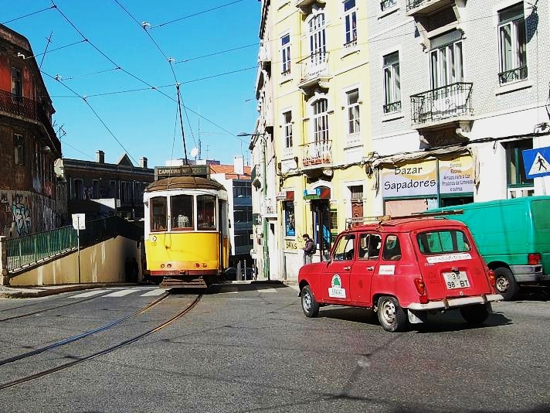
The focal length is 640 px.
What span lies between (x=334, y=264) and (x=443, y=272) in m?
2.33

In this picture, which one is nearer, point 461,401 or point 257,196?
point 461,401

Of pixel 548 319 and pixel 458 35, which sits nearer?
pixel 548 319

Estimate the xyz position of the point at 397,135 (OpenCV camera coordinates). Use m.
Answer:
(4.23, -2.44, 22.19)

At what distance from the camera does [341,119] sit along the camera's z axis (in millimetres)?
25703

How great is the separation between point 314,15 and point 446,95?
10.4 meters

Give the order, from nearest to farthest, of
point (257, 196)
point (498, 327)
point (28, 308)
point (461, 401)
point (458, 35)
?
point (461, 401)
point (498, 327)
point (28, 308)
point (458, 35)
point (257, 196)

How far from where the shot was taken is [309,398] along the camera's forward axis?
19.7 feet

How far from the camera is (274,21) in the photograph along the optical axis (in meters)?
31.5

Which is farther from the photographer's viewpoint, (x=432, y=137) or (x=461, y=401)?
(x=432, y=137)

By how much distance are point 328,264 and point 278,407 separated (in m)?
5.79

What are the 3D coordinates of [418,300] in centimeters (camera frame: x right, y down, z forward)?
(202, 133, 908)

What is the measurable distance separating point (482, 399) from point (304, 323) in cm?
545

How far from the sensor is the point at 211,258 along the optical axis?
1784 centimetres

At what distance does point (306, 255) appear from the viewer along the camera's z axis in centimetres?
2692

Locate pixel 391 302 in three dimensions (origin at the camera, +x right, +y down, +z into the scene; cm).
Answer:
(174, 143, 962)

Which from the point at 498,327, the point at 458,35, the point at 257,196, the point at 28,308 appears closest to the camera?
the point at 498,327

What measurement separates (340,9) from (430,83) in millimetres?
6970

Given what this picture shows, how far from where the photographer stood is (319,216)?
1104 inches

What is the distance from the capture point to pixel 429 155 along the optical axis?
20499 millimetres

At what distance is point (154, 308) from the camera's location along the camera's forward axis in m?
14.2

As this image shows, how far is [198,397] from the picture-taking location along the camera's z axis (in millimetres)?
6134

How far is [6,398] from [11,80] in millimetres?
28771
